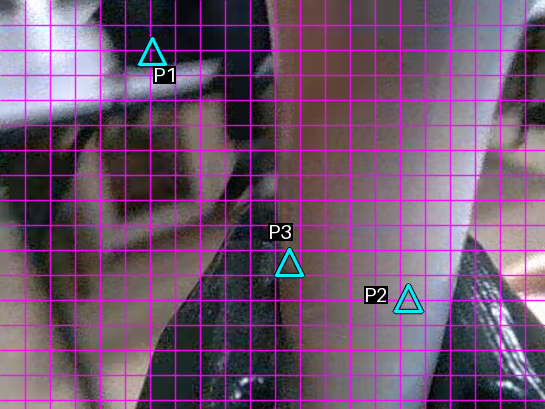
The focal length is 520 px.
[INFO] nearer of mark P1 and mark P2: mark P2
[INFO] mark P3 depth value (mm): 63
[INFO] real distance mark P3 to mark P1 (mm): 507
